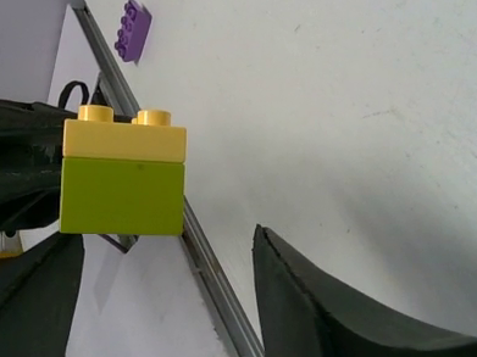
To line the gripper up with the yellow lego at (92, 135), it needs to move 1.8 cm to the left.
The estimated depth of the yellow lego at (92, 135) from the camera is 12.0 cm.
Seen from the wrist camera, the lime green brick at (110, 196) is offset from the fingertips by 1.3 cm to the left.
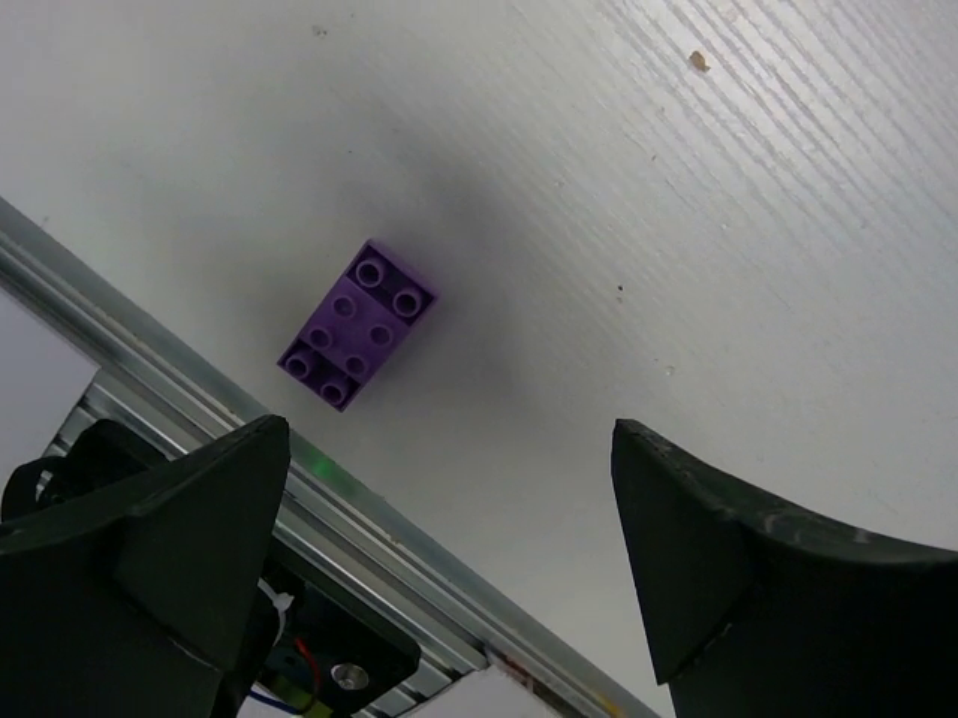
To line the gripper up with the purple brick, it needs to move 2.8 cm to the left.
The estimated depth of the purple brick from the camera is 20.8 cm.
